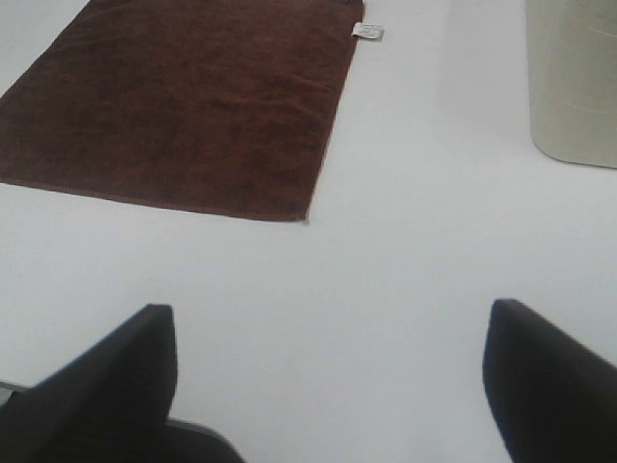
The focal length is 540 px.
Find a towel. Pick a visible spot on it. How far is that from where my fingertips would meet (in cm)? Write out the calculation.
Where the fingertips would meet: at (328, 341), depth: about 12.0 cm
Towel: at (176, 96), depth: about 54.8 cm
Forward = object depth - fingertip depth = 54.8 - 12.0 = 42.8 cm
Right of the fingertips: about -15.3 cm
Down from the fingertips: about -13.6 cm
Total distance = sqrt(forward^2 + right^2 + down^2) = sqrt(42.8^2 + (-15.3)^2 + (-13.6)^2) = 47.4 cm
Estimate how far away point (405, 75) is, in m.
0.57
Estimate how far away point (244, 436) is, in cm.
33.8
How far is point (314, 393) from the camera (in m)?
0.35
